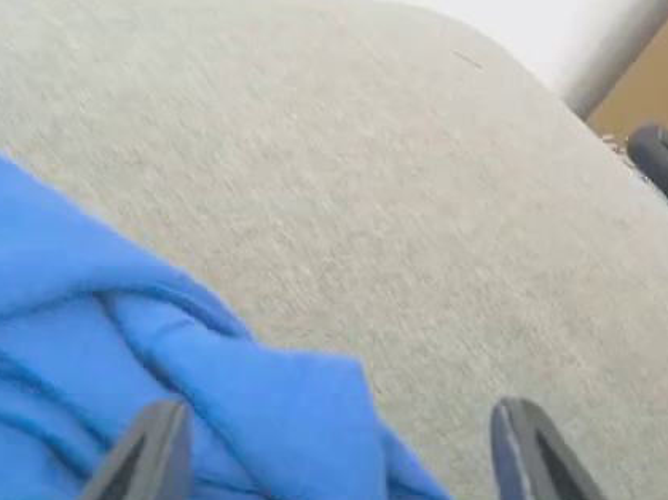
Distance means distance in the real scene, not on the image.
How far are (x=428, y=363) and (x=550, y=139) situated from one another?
25.7 cm

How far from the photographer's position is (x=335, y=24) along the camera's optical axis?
468 millimetres

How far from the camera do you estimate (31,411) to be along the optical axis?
130 millimetres

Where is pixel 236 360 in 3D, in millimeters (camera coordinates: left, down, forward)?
(18, 21, 146)

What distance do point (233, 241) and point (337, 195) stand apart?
0.213 feet

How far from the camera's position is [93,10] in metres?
0.351

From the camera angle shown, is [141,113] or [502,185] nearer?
[141,113]

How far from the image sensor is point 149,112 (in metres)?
0.309

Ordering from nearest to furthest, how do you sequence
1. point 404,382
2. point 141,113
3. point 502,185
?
point 404,382 < point 141,113 < point 502,185

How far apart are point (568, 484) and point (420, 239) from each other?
0.819 ft

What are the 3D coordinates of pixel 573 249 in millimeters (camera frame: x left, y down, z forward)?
(-119, 1, 394)

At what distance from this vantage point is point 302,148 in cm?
34.1

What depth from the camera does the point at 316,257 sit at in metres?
0.291

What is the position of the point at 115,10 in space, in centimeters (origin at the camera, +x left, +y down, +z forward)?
(9.7, -10.5, 36.1)

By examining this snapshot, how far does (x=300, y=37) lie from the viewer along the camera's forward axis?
0.429m

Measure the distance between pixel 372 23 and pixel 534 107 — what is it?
0.392 feet

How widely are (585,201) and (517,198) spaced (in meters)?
0.065

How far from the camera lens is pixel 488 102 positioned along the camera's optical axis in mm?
484

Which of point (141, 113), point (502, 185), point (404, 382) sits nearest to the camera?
point (404, 382)

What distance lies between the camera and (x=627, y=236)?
17.24 inches

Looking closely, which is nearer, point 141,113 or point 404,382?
point 404,382

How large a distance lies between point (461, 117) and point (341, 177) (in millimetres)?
135
